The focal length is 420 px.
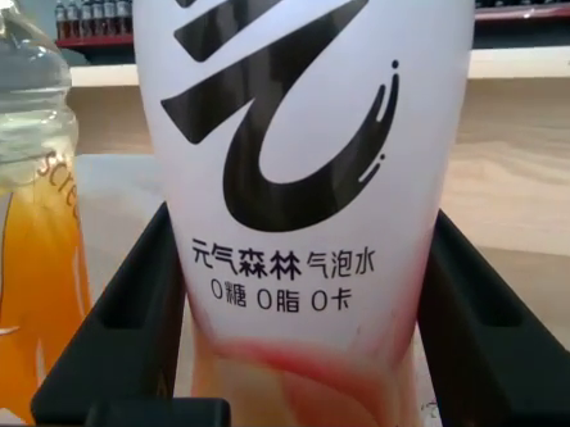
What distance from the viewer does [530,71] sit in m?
0.257

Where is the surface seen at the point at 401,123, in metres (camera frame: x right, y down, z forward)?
(0.019, -0.015, 0.069)

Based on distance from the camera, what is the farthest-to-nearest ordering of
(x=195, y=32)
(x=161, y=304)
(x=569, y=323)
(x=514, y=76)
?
(x=569, y=323) > (x=514, y=76) > (x=161, y=304) > (x=195, y=32)

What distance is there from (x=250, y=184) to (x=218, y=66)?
0.064 ft

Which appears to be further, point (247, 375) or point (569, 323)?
point (569, 323)

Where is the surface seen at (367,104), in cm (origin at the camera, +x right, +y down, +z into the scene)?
(1.3, -1.7, 6.6)

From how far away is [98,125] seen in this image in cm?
51.4

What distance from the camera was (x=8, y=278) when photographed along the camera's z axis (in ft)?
0.335

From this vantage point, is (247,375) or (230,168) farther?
(247,375)

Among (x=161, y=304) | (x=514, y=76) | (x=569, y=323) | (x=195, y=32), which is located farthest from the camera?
(x=569, y=323)

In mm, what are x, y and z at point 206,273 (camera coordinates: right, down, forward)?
(-16, 12, 85)

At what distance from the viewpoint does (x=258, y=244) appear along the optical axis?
7.6 centimetres

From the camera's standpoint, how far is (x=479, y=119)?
384 mm

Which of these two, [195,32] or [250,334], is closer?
[195,32]

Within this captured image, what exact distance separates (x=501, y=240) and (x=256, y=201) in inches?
15.87

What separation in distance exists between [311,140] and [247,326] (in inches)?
1.61

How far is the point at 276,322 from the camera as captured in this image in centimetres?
8.3

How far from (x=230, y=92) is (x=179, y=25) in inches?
0.51

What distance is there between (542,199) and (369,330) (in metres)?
0.376

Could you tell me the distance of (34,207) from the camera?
10.2 centimetres

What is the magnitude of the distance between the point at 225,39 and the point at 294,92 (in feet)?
0.042

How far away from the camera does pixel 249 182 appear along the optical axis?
0.071 metres

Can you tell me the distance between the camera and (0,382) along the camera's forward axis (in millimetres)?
108
